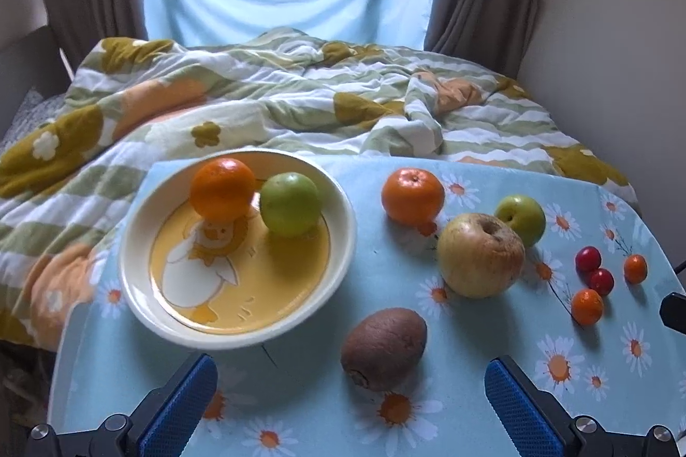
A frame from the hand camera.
With y measured upward from the image's bottom edge, which of the green fruit located at <290, 196> or the brown kiwi comes first when sorting by y ascending? Answer: the brown kiwi
Sweeping a ruler's edge bottom-to-top across the picture, which object does it meet first, the brown kiwi or the green fruit located at <290, 196>? Answer: the brown kiwi
